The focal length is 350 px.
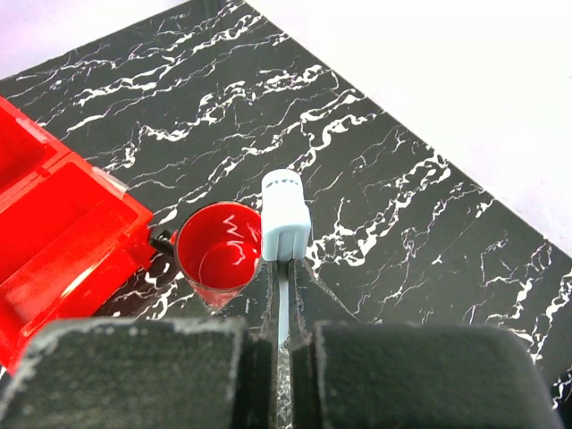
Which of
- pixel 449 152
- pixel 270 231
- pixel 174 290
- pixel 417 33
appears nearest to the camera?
pixel 270 231

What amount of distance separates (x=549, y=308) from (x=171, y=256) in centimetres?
42.5

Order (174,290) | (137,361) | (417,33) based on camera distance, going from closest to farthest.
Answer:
(137,361) → (174,290) → (417,33)

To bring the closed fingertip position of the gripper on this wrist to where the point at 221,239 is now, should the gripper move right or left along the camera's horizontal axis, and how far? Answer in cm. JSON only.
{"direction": "left", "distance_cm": 7.2}

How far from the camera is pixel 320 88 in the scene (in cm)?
53.4

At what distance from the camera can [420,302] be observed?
1.276ft

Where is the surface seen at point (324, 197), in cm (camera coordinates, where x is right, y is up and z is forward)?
(4.5, 2.7, 44.5)

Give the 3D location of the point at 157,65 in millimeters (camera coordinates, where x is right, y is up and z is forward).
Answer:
(-204, 236, 537)

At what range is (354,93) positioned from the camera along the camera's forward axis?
533mm

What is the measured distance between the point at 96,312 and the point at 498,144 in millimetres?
490

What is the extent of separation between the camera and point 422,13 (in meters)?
0.390

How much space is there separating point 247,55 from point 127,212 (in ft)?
1.101

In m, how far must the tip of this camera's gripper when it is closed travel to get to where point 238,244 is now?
0.248

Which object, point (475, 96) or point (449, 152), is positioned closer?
point (475, 96)

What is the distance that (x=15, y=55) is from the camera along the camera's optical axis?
52.3 centimetres

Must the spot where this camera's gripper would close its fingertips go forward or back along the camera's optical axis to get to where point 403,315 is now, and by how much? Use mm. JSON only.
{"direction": "forward", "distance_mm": 232}

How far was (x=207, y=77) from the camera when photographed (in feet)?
1.742

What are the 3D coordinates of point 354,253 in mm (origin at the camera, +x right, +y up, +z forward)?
(76, -41, 412)

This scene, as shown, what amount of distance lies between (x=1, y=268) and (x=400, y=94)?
0.519 metres

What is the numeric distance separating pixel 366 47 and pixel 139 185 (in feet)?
1.162

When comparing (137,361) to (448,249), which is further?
(448,249)

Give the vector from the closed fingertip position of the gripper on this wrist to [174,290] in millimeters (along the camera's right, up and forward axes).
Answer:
(-123, -59, 231)

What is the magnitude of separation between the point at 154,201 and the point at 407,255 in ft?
1.028

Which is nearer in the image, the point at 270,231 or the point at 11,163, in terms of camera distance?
the point at 270,231

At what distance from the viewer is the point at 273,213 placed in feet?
0.351

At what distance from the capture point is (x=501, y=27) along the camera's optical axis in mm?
337

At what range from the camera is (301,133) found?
0.490 metres
